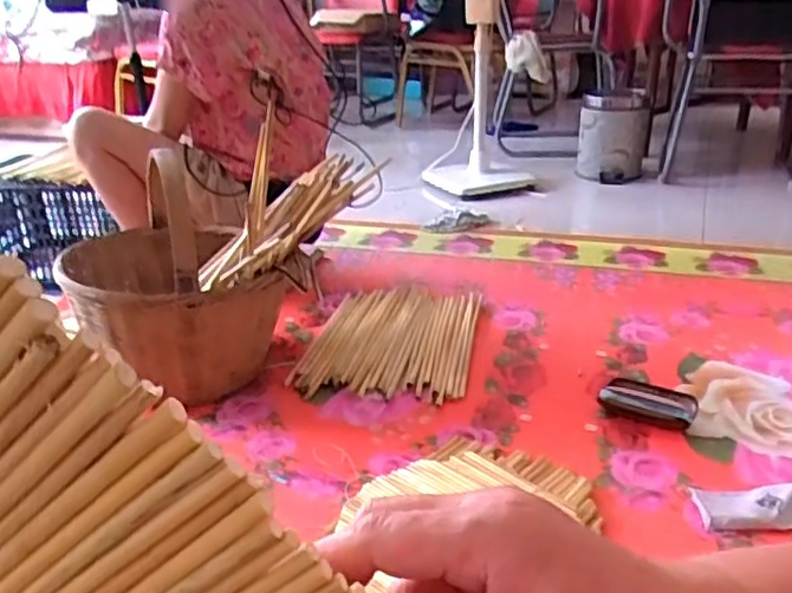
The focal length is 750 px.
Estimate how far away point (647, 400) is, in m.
1.31
